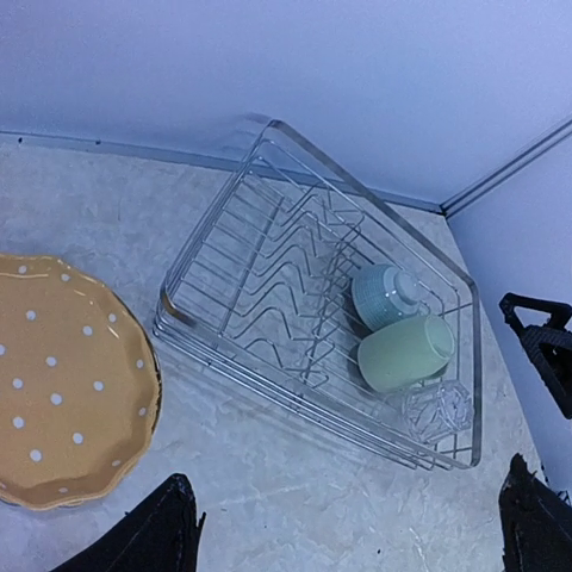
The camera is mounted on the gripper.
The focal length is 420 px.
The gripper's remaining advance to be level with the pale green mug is 33 cm.
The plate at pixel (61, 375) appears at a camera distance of 26 cm.
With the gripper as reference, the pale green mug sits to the right.
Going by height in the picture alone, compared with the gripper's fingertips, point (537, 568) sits lower.
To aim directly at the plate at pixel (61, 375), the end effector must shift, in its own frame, down.
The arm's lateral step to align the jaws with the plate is 21 cm to the left.
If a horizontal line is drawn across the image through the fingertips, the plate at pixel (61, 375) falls above it.
